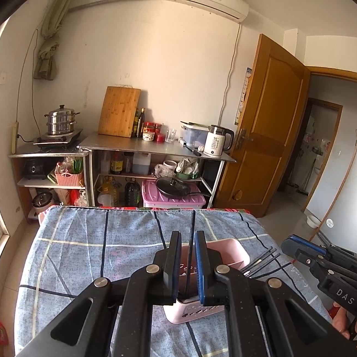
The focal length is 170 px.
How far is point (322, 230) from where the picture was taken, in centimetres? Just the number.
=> 71.9
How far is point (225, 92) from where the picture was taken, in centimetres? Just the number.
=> 150.0
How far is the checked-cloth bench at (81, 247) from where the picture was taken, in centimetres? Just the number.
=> 36.0
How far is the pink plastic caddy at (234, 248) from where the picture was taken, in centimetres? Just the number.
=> 29.9
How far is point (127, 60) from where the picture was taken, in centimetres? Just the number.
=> 117.4
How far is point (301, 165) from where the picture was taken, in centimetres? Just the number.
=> 296.0
